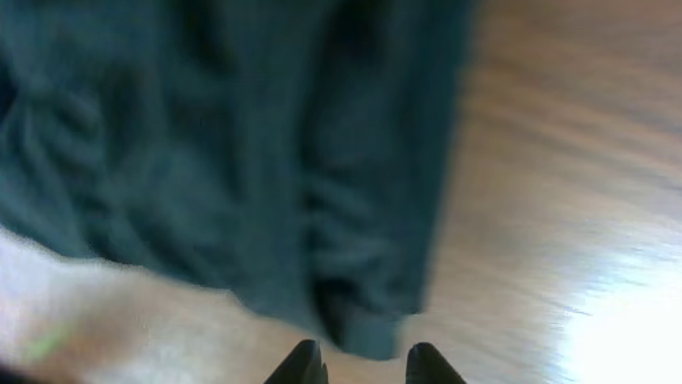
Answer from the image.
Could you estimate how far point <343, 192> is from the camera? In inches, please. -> ~8.0 in
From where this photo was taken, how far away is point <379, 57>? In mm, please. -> ~181 mm
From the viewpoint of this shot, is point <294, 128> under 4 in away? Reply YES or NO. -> NO
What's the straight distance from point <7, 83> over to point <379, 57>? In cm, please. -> ~22.1 cm
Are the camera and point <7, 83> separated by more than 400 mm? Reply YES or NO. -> NO
